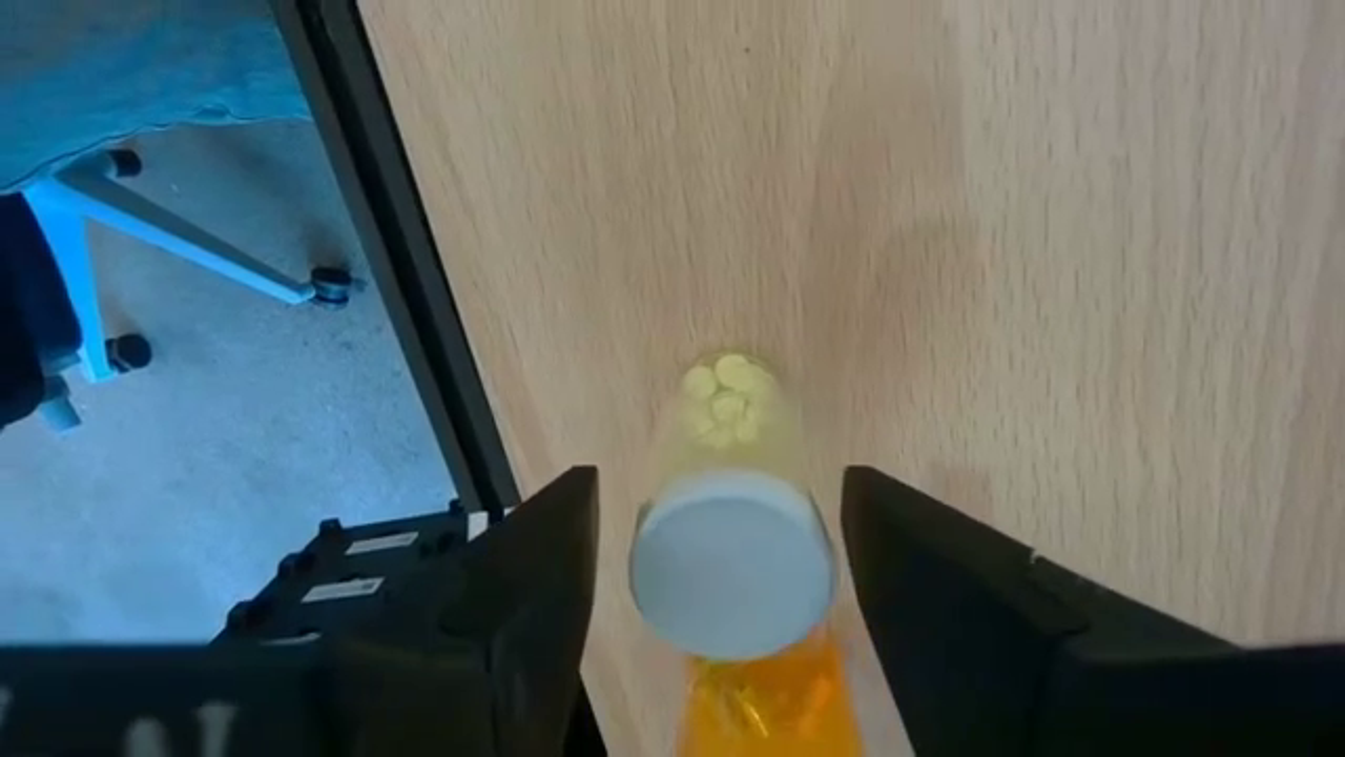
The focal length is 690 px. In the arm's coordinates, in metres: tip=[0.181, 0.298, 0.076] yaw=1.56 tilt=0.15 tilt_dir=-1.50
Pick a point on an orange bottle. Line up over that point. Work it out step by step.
Orange bottle: at (732, 564)
Where the gripper would land: (733, 490)
Error right in the picture: about 0.001 m
Error up in the picture: about 0.005 m, ignoring height (the point only appears below the landing spot because of the viewpoint)
Picture right, in the arm's axes = (cos(yaw), sin(yaw)) = (cos(1.56), sin(1.56)) = (0.011, 1.000)
Picture up, in the arm's axes = (-sin(yaw), cos(yaw)) = (-1.000, 0.011)
Move = error right * picture right + error up * picture up = 0.001 * (0.011, 1.000) + 0.005 * (-1.000, 0.011) = (-0.005, 0.001) m
Target = tip + move = (0.181, 0.298) + (-0.005, 0.001) = (0.176, 0.299) m
Length of the move = sqrt((-0.005)^2 + 0.001^2) = 0.005 m
Lined up before moving (within 0.02 m)? 0.005 < 0.02, so yes
